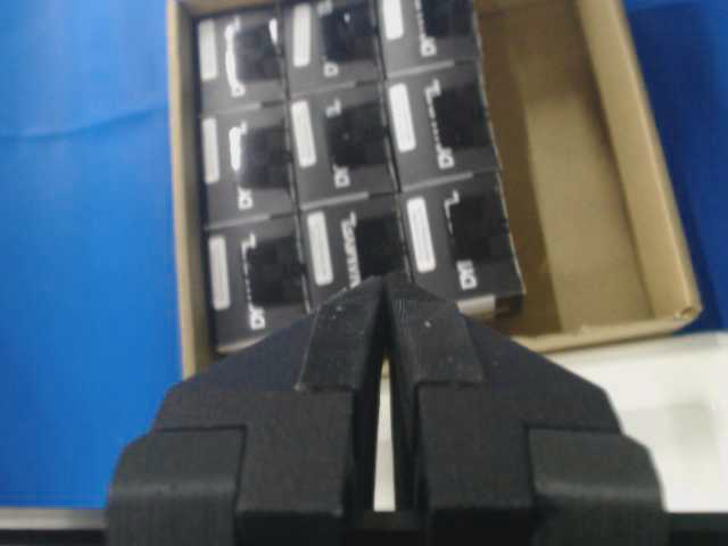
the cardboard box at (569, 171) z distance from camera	39 cm
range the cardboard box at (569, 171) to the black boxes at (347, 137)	12 cm
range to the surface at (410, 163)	35 cm
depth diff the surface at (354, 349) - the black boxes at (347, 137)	-25 cm
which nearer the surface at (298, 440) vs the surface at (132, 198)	The surface at (298, 440)
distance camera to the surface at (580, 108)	40 cm
